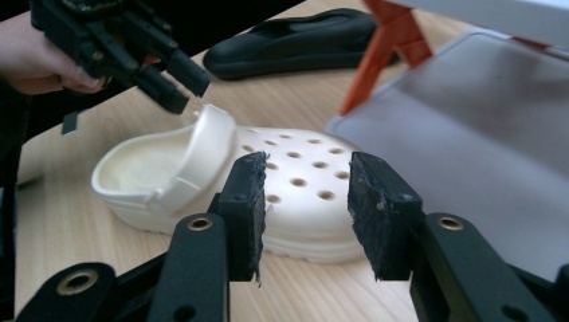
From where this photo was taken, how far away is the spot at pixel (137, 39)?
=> ~25.6 centimetres
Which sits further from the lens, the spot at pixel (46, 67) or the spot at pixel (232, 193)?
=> the spot at pixel (46, 67)
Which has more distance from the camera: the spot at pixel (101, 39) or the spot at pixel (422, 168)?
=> the spot at pixel (422, 168)
